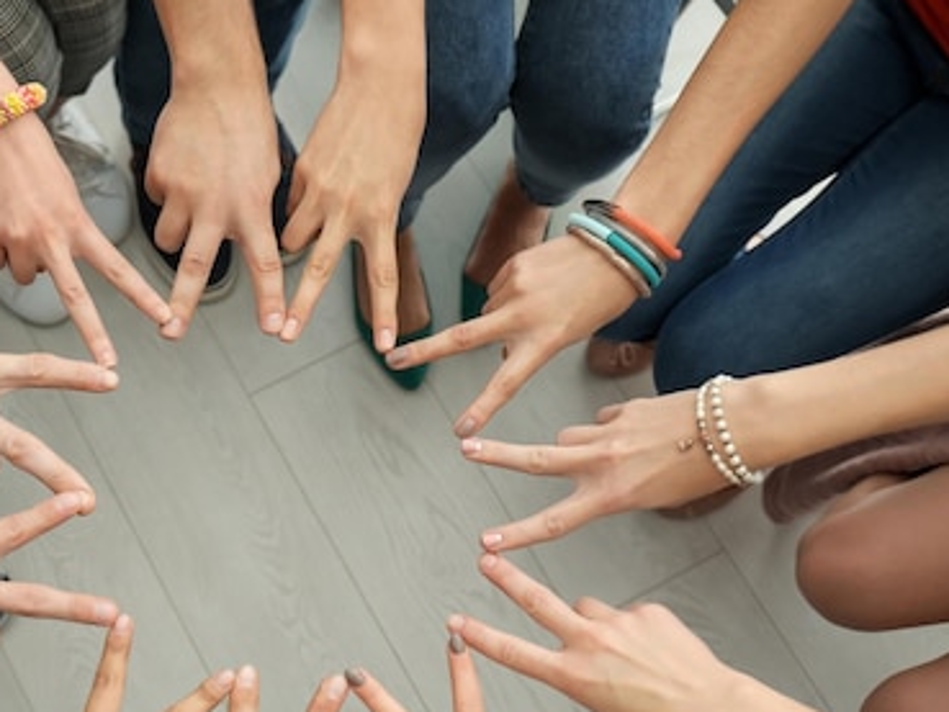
1. How much distance separates the camera from the white sneaker at pixel (93,170) (m)? No need to be exact. Number only.
1.4
2. depth from camera for the spot at pixel (783,625)
Use m. No need to be exact. Number only.
1.4
3. Estimate how far from the lens the spot at pixel (214,476) is. Use m. No need to be exact. Number only.
1.4
4. What's the camera's distance to the spot at pixel (739,515) (m)? No need to be exact. Number only.
1.4
5. Taking depth into account, what's the distance between the spot at pixel (893,145) and the white sneaker at pixel (93,170) (m)? No need to be exact. Number only.
0.7
